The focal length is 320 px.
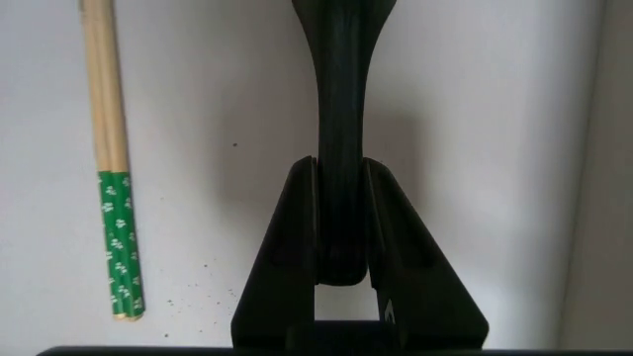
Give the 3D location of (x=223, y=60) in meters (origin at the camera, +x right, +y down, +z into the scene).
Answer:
(-0.045, -0.058, 0.160)

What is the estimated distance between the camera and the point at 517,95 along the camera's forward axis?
0.508ft

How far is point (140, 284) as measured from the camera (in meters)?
0.171

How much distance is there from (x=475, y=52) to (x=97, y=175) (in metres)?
0.199

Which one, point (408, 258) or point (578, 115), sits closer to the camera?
point (408, 258)

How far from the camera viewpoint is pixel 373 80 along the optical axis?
15.6cm

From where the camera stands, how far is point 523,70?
153mm

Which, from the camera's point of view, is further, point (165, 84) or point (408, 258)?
point (165, 84)

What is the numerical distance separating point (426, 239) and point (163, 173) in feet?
0.444

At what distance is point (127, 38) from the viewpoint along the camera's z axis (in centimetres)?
16.0

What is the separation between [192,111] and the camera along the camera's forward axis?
16.3cm

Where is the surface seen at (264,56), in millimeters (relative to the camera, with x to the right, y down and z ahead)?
(-24, -59, 159)

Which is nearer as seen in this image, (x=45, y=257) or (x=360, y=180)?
(x=360, y=180)

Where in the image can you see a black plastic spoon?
(340, 109)

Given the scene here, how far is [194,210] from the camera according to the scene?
167mm

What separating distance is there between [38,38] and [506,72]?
23.3cm

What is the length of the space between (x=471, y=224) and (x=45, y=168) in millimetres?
222

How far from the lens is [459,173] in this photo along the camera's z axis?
16.1cm
